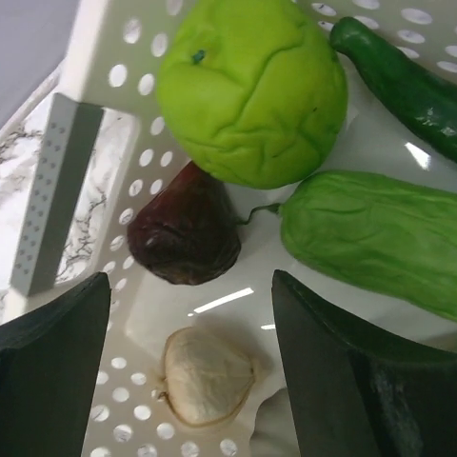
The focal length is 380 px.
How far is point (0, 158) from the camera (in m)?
0.264
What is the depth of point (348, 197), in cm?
13.4
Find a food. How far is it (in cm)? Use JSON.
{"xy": [252, 83], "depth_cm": 11.3}
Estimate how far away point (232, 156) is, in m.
0.127
